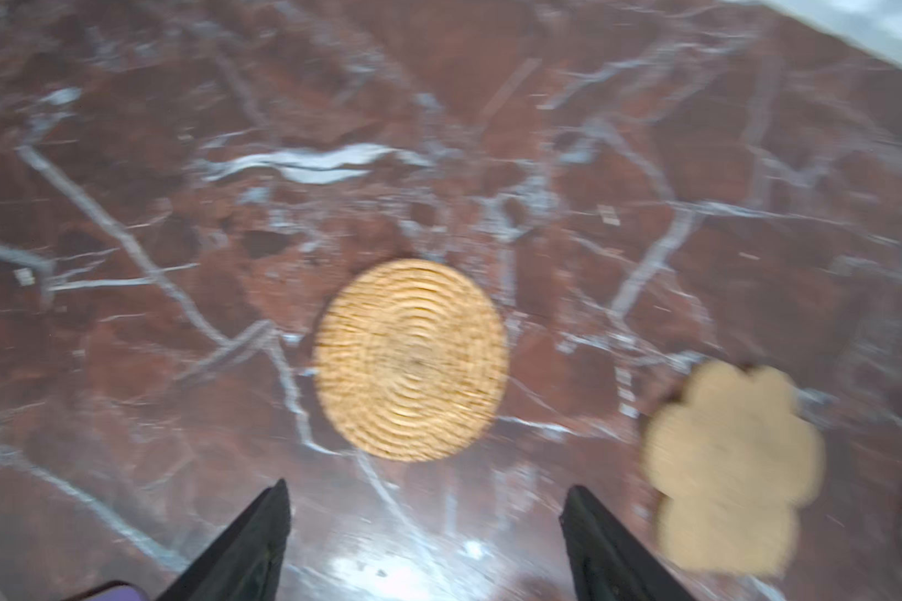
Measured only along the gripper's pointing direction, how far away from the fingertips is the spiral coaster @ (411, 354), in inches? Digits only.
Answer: 4.4
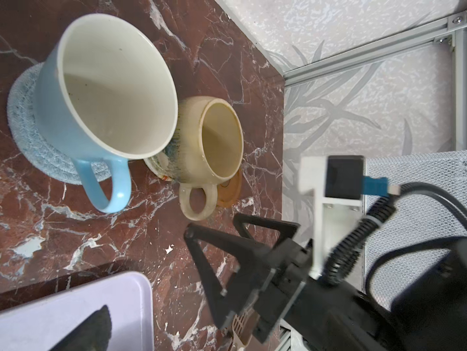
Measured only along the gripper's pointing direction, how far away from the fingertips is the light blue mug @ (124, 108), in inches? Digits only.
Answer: 6.3
